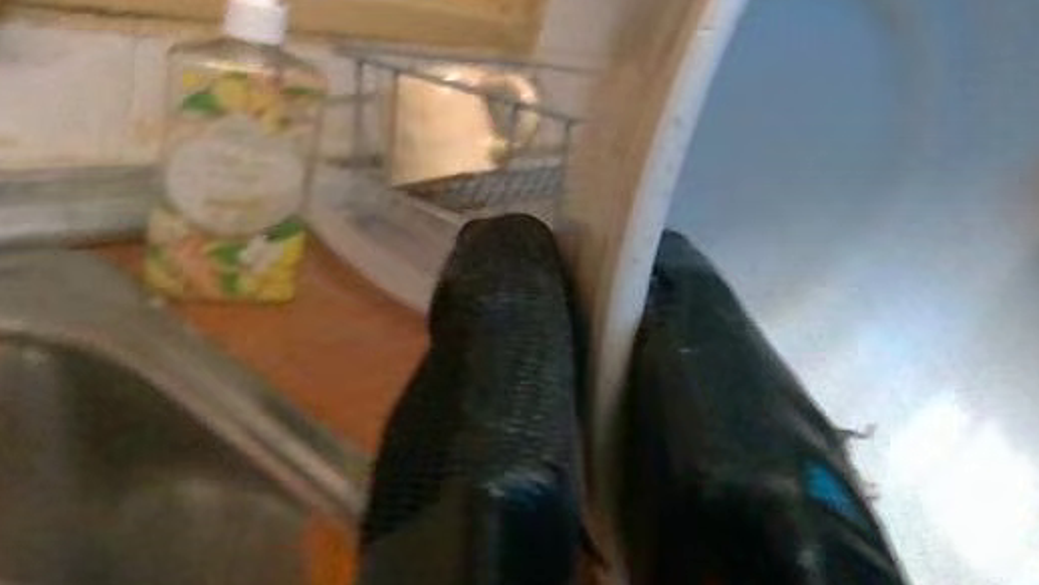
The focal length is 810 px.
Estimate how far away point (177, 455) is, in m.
0.316
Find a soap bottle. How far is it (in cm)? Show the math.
Pixel: (226, 222)
Opposite edges: (170, 106), (318, 122)
Apparent span = sqrt((318 - 170)^2 + (122 - 106)^2) = 149 px
Physical span ≈ 6.8 cm
Depth = focal length * physical span / apparent span = 810 * 6.8 / 149 = 37.0 cm
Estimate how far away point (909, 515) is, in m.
0.163
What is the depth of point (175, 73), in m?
0.369
